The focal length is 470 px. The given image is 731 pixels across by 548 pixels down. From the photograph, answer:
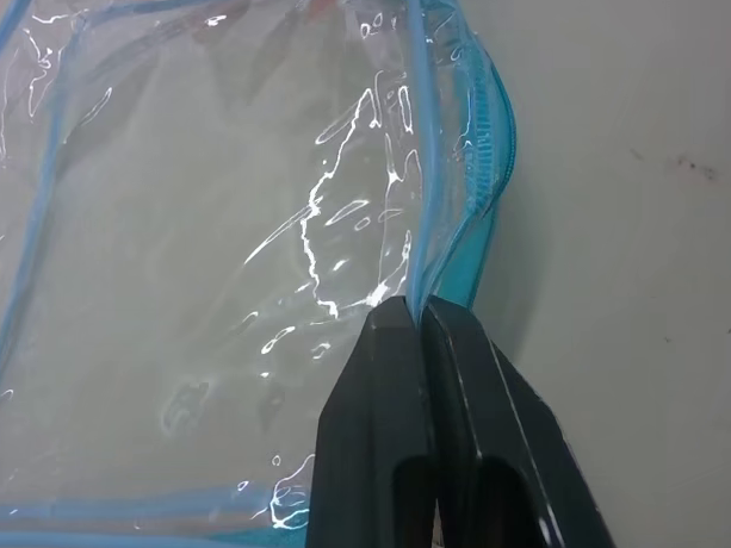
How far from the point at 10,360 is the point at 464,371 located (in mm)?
199

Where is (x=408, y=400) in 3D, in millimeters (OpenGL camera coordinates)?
(6, -17, -63)

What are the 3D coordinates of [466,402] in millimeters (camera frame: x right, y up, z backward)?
(13, -17, -62)

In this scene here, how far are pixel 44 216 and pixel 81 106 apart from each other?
2.17 inches

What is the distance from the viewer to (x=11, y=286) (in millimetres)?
196

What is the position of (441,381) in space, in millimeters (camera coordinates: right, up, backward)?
(11, -16, -68)

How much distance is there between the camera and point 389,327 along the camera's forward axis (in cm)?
7.7

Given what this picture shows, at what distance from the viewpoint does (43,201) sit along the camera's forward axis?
0.206 meters

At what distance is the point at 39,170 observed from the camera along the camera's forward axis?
0.697ft

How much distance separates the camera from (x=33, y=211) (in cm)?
20.6

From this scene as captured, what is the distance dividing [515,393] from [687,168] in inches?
5.17

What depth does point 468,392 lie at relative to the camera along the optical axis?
0.063 metres

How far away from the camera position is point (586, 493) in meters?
0.056

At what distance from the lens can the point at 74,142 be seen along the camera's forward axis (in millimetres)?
213

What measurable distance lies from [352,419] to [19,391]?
0.180 metres

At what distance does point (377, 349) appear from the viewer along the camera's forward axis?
72 millimetres
